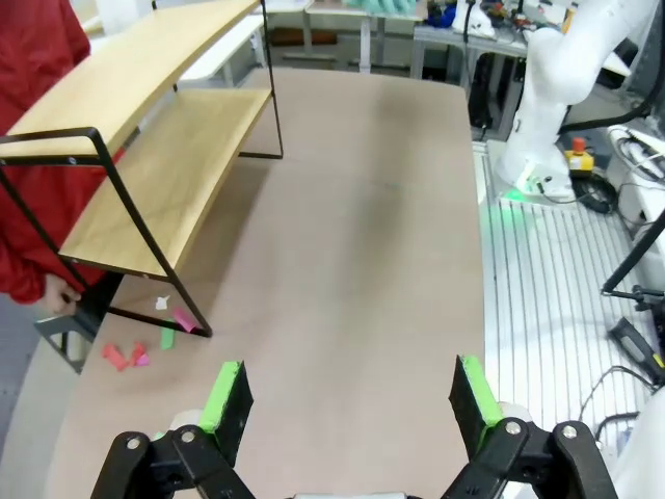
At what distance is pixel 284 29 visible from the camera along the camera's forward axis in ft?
9.868

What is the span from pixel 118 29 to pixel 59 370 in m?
1.755

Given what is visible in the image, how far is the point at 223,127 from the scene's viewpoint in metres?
0.556

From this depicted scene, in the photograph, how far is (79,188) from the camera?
58.7cm

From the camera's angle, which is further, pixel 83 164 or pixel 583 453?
pixel 83 164

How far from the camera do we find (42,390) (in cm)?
131.6

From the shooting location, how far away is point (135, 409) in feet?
1.483

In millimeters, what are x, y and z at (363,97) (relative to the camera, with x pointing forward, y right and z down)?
(893, 61, -399)

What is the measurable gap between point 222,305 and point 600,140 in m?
1.195

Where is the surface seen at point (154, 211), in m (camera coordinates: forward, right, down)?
(0.453, -0.242, -0.058)

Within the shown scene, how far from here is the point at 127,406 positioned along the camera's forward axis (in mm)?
453

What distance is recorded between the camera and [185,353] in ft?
1.660

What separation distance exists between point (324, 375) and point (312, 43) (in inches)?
133.93

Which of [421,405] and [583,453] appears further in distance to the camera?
[421,405]

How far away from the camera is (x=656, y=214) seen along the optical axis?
2.343 ft

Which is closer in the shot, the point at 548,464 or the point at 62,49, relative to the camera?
the point at 548,464

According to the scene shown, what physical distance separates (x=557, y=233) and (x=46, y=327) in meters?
1.688

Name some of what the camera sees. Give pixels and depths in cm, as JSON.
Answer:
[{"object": "shelf", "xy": [157, 156], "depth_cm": 51.9}, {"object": "table", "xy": [364, 261], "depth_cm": 60.1}]
